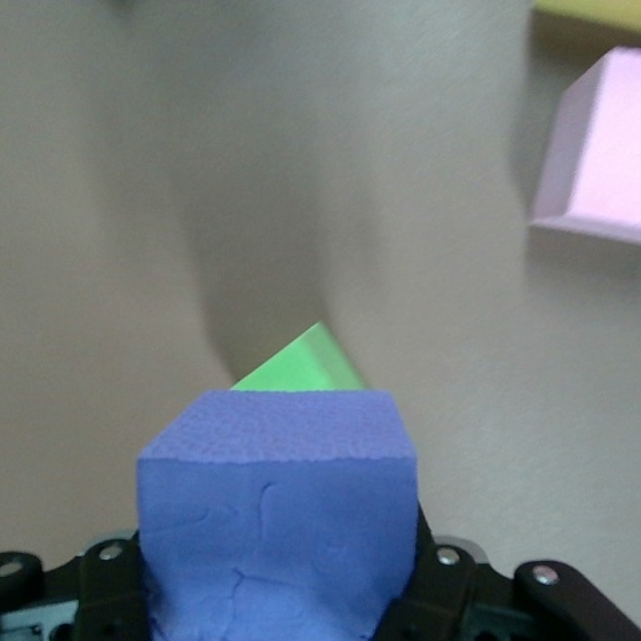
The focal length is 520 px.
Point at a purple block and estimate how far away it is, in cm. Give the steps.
Location: (278, 494)
Edges: (139, 516), (417, 516)
Apparent size = 417 - 139 = 278 px
Real size ≈ 5.9 cm
Distance = focal length * real size / apparent size = 520 * 5.9 / 278 = 11.0 cm
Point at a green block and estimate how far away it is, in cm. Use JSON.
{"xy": [311, 363], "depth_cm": 22.4}
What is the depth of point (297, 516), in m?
0.11
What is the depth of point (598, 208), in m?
0.20
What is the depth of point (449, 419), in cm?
28.0
